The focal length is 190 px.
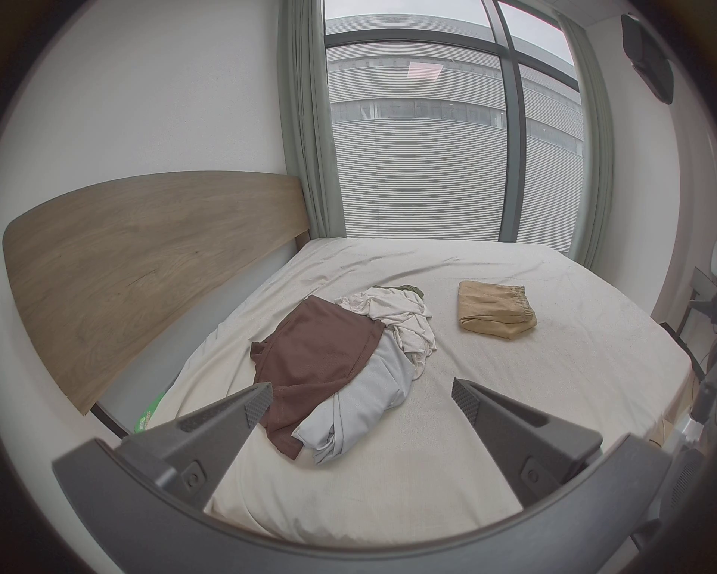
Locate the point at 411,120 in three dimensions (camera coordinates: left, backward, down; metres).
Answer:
(-0.378, -1.091, -1.196)

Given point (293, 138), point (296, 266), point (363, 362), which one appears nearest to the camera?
point (363, 362)

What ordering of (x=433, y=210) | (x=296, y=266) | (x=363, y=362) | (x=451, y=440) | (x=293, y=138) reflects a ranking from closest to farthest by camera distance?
1. (x=451, y=440)
2. (x=363, y=362)
3. (x=296, y=266)
4. (x=293, y=138)
5. (x=433, y=210)

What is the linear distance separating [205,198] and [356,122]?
47.41 inches

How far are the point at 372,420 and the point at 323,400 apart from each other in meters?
0.086

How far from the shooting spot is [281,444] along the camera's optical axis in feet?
0.786

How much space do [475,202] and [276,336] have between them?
1.612 m

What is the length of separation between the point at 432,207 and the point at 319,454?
60.56 inches

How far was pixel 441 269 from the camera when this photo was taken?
825mm

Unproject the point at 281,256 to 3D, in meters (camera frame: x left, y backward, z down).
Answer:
(0.444, -1.070, -0.183)

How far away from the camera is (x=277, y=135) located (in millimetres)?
1000

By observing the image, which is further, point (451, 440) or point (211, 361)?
point (211, 361)

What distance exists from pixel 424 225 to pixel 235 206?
1257 mm

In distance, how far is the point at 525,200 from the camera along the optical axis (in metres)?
1.131

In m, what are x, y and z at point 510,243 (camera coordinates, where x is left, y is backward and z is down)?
(-1.148, -1.213, -0.332)

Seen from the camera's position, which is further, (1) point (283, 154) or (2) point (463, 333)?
(1) point (283, 154)

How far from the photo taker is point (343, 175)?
131.1 cm

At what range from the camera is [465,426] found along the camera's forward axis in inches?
10.47

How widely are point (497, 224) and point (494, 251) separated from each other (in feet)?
1.725

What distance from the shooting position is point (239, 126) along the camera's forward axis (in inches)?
25.39

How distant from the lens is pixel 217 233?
0.563m

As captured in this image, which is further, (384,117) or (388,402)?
(384,117)

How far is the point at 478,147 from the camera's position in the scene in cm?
111.0
